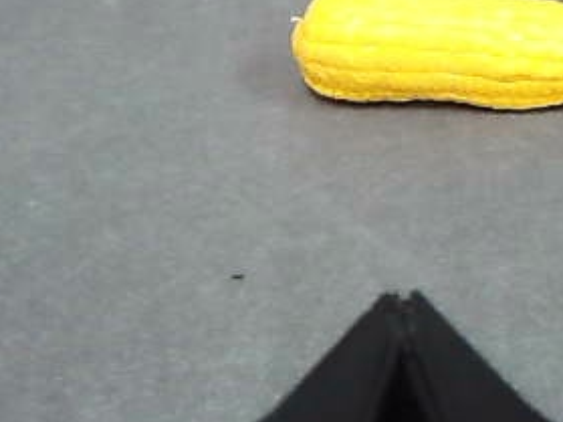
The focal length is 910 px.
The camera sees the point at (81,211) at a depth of 35.5 cm.
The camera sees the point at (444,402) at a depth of 9.6 cm.
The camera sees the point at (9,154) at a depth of 39.4 cm.
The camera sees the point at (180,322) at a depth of 30.1 cm.
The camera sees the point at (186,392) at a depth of 27.8 cm.
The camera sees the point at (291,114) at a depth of 38.2 cm.
